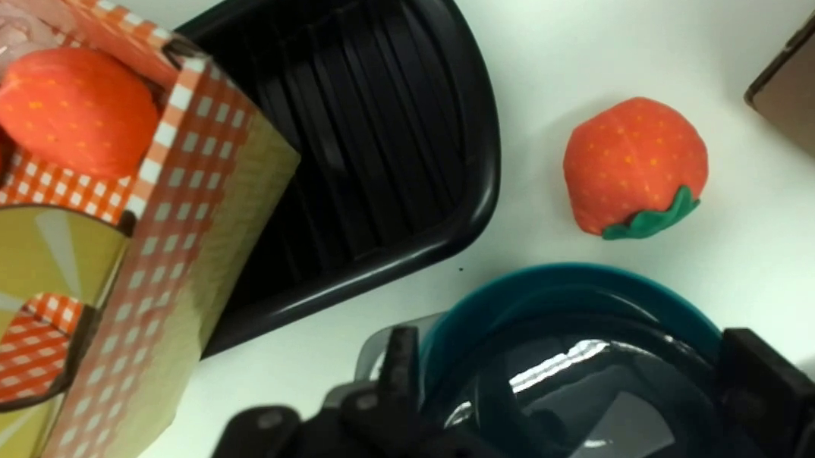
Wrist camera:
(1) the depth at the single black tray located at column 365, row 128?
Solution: 27.4 cm
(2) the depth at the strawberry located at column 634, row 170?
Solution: 20.4 cm
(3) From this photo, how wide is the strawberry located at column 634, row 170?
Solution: 5.4 cm
